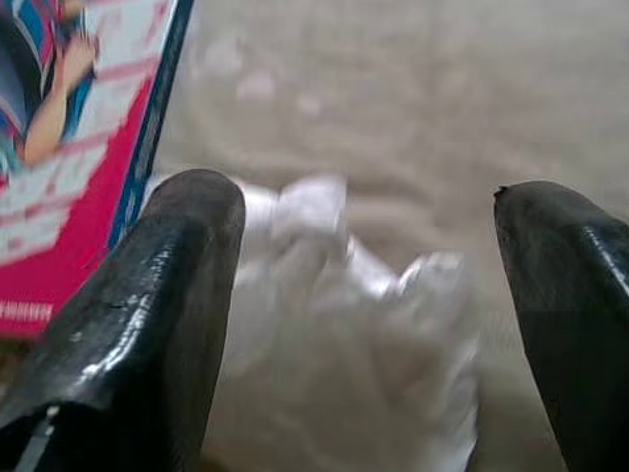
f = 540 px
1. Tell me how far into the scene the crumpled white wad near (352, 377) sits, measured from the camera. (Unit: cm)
That's 16.0 cm.
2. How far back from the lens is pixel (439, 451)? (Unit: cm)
15.5 cm or so.
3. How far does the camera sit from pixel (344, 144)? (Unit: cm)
I'd say 20.1 cm.
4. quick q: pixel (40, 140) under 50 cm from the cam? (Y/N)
Y
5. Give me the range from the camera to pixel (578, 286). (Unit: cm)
6.7 cm or so.
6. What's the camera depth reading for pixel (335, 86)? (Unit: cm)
I'd estimate 21.2 cm.
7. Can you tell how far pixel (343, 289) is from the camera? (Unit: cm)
That's 15.7 cm.
